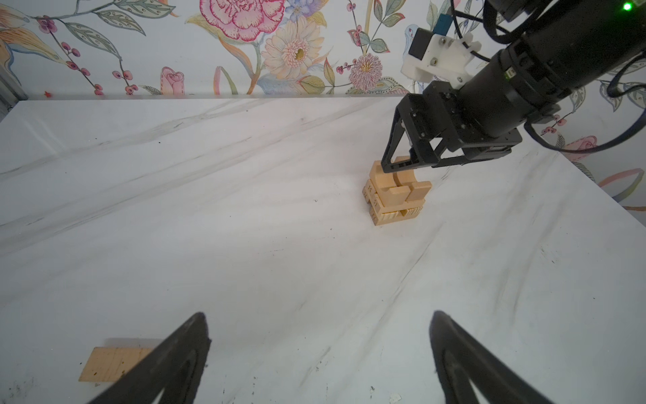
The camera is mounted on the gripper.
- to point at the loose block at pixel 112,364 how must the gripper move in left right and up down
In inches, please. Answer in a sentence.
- It needs 7.5 in left and 5.4 in down.
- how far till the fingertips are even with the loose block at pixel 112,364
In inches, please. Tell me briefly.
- Around 2.5 in to go.
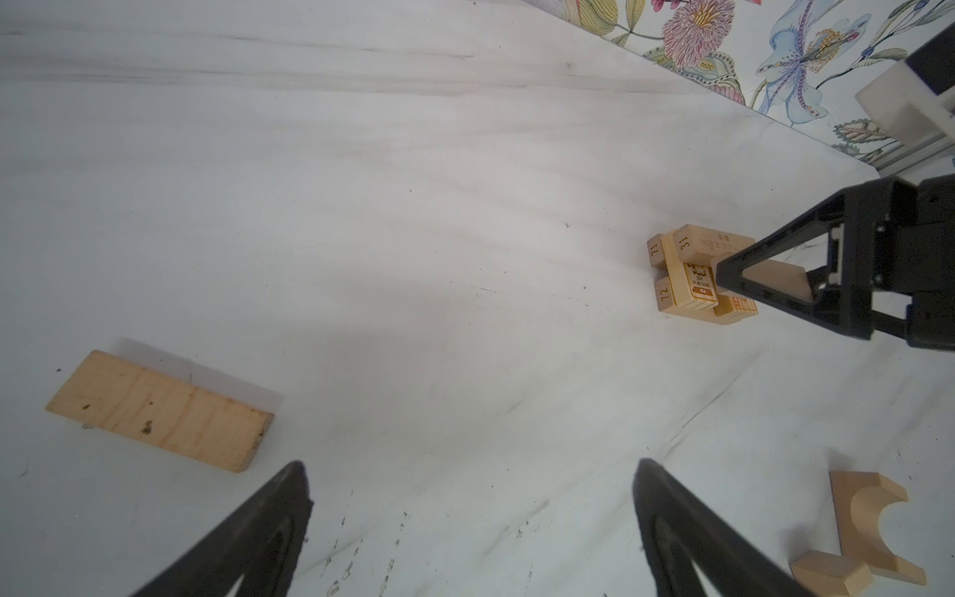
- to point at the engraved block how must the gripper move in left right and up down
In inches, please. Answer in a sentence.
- It needs 7.4 in right and 0.0 in up.
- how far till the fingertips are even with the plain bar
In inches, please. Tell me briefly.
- Around 1.8 in to go.
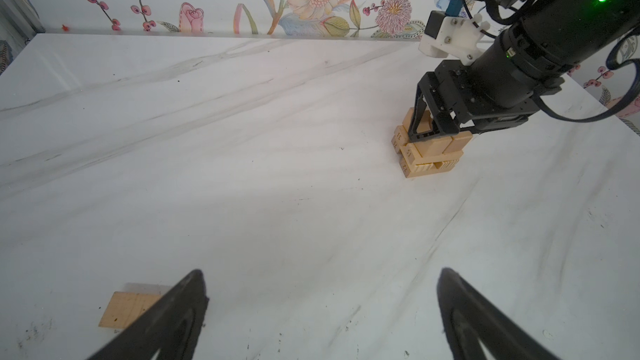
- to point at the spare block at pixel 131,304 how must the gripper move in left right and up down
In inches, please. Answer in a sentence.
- It needs 6.6 in left and 4.8 in down.
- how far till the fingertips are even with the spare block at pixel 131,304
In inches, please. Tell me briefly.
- Around 2.7 in to go.
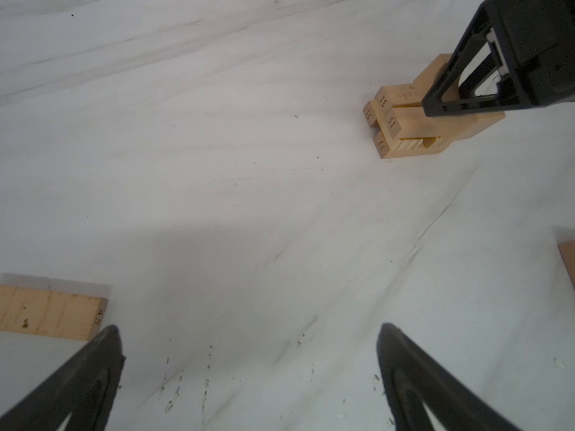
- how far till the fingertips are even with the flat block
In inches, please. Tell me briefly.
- Around 2.3 in to go.
